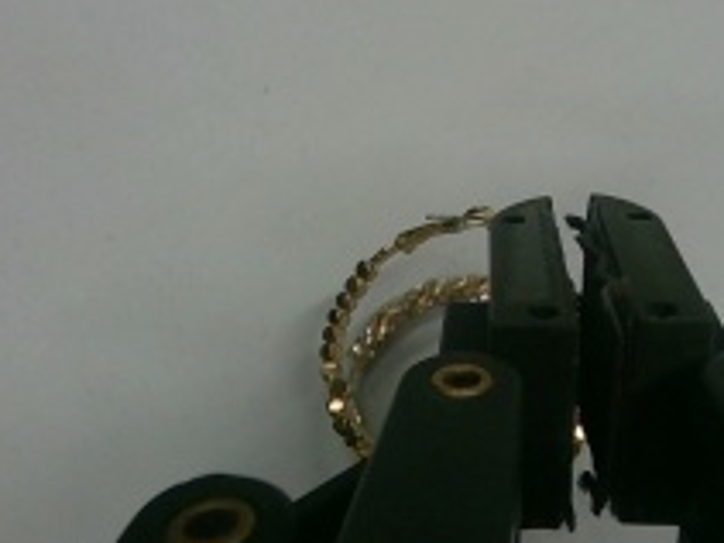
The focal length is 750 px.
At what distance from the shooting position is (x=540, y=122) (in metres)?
0.160

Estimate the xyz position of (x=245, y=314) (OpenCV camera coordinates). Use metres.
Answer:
(-0.021, 0.008, 0.147)

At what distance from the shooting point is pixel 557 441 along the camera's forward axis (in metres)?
0.077

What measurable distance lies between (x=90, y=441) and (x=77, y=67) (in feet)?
0.295

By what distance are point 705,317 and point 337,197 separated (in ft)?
0.312

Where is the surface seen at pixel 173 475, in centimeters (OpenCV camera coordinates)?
(-3.1, 3.4, 13.5)

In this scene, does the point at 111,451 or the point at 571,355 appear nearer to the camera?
the point at 571,355

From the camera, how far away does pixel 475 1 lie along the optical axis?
179 millimetres

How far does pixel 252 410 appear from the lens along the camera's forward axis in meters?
0.138

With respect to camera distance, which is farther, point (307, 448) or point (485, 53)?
point (485, 53)

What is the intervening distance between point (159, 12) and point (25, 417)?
0.100m

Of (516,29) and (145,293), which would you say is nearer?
(145,293)

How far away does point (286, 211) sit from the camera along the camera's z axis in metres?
0.157

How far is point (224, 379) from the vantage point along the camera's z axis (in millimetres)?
142

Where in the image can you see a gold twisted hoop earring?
[423, 300]

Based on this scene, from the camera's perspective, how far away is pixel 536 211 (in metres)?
0.103

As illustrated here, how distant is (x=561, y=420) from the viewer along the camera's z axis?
7.7cm

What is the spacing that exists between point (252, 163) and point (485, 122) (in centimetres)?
5.1
